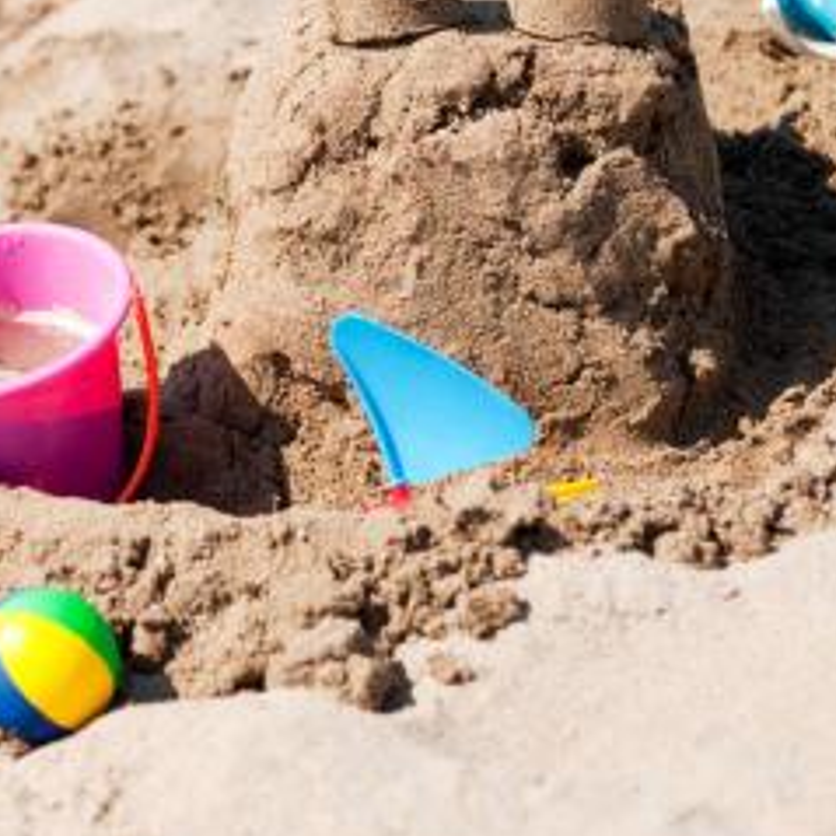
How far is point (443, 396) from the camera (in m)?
3.025
